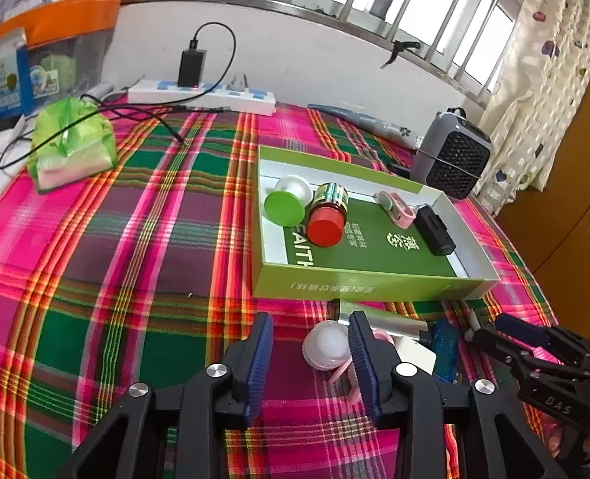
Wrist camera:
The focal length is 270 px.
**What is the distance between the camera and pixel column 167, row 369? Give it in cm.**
It's roughly 12 cm from the lens.

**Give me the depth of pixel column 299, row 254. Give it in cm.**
Depth: 20 cm.

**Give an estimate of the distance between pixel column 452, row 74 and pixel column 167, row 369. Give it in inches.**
~38 in

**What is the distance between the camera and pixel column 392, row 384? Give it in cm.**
Somewhere near 7 cm.

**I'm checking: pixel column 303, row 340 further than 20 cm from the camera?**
No

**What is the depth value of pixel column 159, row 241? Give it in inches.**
It's 7 in away.

